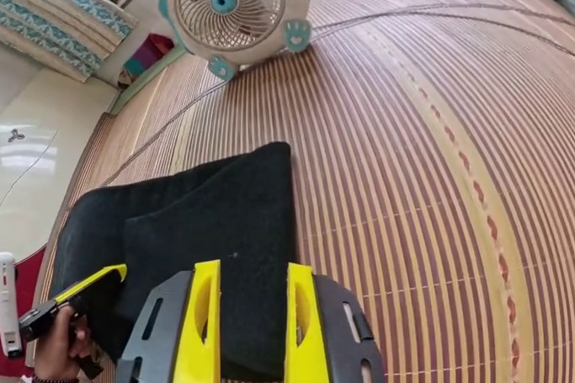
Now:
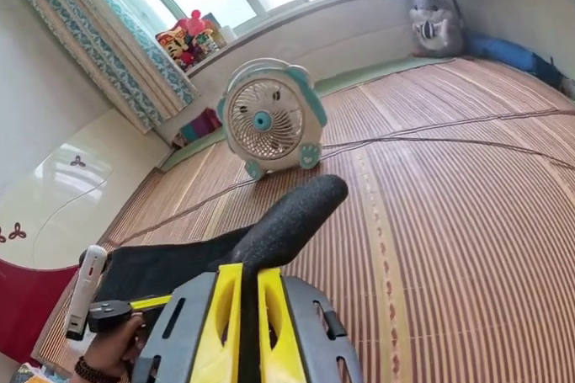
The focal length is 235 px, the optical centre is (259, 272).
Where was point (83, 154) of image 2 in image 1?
[21, 127]
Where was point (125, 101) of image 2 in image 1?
[55, 55]
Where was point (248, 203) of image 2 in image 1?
[222, 109]
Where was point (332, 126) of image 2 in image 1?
[314, 10]
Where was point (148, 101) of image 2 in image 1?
[80, 46]
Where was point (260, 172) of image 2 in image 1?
[231, 69]
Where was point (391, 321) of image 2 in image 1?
[492, 243]
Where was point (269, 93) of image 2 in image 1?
out of view
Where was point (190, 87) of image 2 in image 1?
[125, 17]
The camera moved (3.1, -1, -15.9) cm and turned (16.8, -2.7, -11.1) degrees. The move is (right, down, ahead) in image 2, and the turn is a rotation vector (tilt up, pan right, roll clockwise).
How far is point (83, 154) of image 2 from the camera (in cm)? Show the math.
Match in image 1: (21, 127)
Lens distortion: too large to triangulate
Depth ~ 113.9 cm
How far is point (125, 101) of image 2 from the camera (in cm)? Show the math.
Match in image 1: (55, 55)
Lens distortion: too large to triangulate
Depth ~ 131.8 cm
